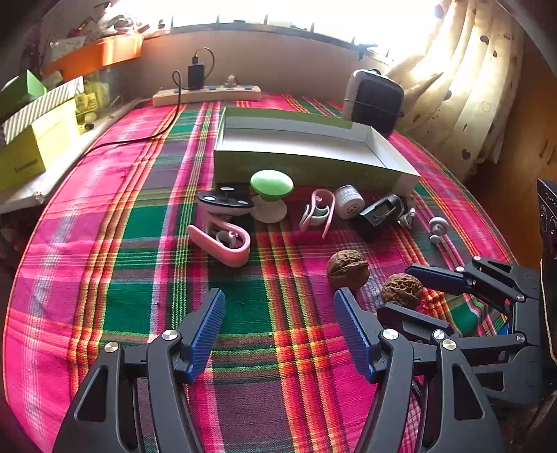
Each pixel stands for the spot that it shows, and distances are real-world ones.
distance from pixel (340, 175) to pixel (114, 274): 218 millimetres
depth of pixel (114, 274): 121 millimetres
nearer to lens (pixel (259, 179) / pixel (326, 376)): pixel (326, 376)
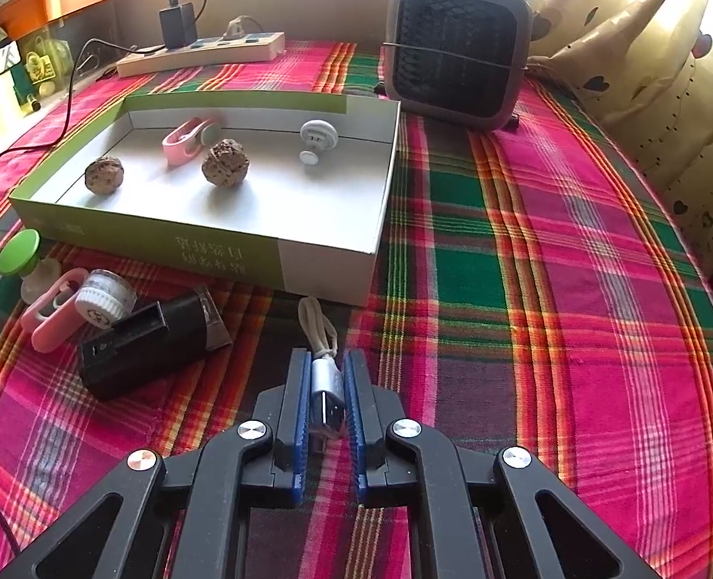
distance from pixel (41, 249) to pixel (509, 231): 299 millimetres
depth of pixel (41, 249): 167 millimetres
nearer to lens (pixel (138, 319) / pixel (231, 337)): pixel (138, 319)
